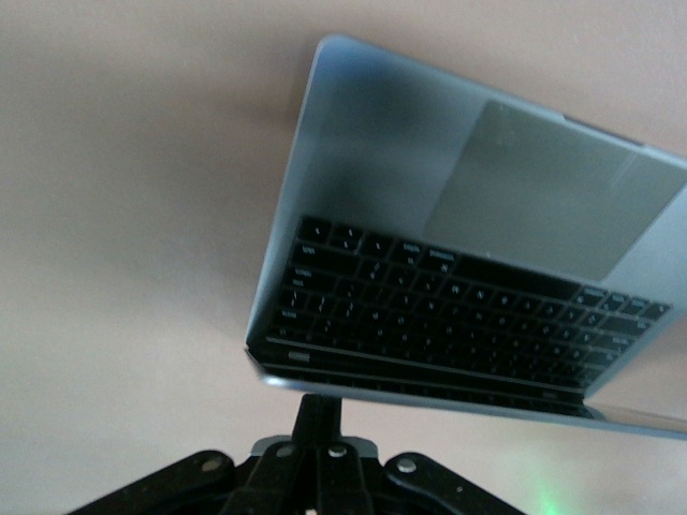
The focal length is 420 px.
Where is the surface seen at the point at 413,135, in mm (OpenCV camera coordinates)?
(34, -65, 213)

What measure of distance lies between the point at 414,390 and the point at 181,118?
234 mm

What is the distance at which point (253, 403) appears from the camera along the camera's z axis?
34.6 centimetres

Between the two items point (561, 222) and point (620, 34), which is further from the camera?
point (561, 222)

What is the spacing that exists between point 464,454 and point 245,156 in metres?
0.362

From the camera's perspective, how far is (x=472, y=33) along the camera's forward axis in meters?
0.190

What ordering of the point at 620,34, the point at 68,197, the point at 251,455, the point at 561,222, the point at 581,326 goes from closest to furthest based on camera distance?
the point at 251,455 < the point at 620,34 < the point at 68,197 < the point at 561,222 < the point at 581,326

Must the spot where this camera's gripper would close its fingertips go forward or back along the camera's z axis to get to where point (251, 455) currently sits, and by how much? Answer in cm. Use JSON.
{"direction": "back", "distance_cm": 3.2}

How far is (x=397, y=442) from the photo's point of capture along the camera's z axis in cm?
39.5

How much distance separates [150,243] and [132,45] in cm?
10.8

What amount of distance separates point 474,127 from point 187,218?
0.165 metres

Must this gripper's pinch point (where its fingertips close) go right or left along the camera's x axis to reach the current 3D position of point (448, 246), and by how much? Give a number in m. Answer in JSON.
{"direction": "right", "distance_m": 0.073}

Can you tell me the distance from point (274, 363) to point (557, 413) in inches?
9.02

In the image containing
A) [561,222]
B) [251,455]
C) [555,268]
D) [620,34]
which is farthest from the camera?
[555,268]

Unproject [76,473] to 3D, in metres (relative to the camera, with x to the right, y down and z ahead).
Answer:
(-0.259, 0.203, 0.395)

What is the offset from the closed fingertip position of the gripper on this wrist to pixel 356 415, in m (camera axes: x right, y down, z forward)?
(0.019, 0.072, 0.200)

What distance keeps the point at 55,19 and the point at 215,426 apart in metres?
0.309

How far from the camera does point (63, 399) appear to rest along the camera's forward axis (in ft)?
1.077

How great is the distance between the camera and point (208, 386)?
330mm

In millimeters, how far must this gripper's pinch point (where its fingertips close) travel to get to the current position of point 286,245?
115

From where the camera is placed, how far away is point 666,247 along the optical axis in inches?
10.45

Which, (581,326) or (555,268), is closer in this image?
(555,268)

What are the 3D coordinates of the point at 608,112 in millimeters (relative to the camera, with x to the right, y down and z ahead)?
(137, -78, 215)

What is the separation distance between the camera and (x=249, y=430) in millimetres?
369

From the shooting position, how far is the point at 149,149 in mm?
213

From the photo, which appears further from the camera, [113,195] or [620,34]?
[113,195]

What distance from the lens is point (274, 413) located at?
0.356m
